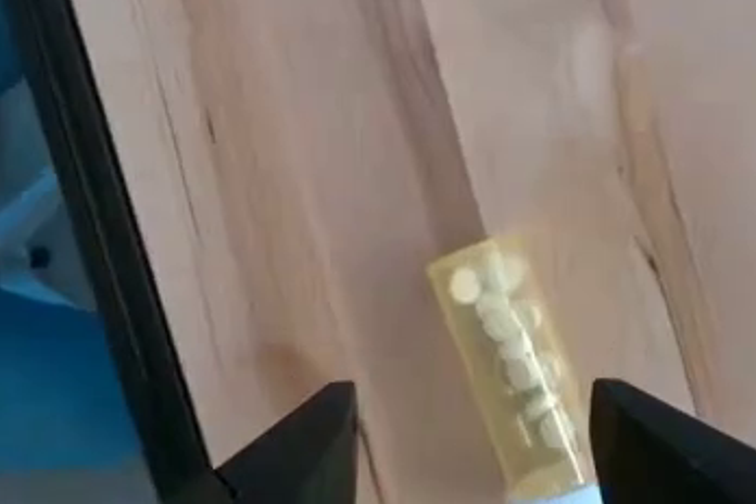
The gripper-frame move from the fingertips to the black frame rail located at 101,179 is 10.2 cm to the left, 1.4 cm up and 10.4 cm forward.
